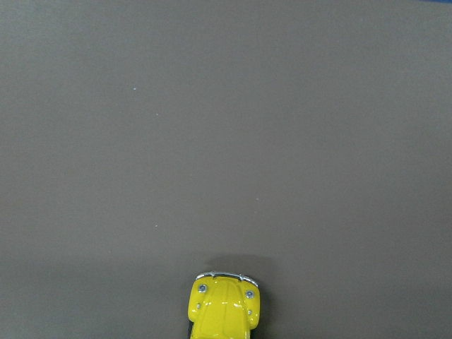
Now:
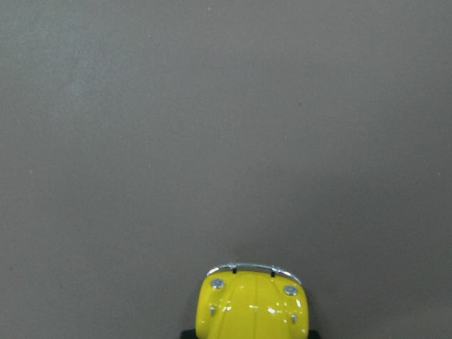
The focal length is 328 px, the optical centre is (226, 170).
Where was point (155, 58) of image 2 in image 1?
[118, 267]
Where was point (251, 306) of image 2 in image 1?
moved
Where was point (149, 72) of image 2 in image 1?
[114, 278]
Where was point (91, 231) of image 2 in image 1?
out of view
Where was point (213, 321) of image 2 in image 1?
moved
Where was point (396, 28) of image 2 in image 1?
[311, 237]
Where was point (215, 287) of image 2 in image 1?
moved
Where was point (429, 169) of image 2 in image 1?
out of view
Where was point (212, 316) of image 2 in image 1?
moved
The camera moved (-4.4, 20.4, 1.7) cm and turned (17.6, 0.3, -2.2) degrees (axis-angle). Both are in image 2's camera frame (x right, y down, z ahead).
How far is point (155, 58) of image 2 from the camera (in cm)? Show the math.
In image 1: (118, 267)
Lens distortion: small
Corrected for the turn = (118, 267) rotated by (-17.6, -0.3, 2.2) degrees = (93, 387)
Parallax in y = 387 - 58 = 329 px
Pixels from centre = 387 - 170 = 217 px
Depth = (focal length * move down - pixels from centre * move ahead) / parallax = (328 * 20.4 - 217 * 1.7) / 329 = (6691.2 - 368.9) / 329 = 6322.3 / 329 = 19.2 cm
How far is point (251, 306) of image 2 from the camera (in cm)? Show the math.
In image 1: it moved, so can't triangulate
Depth: about 13.3 cm
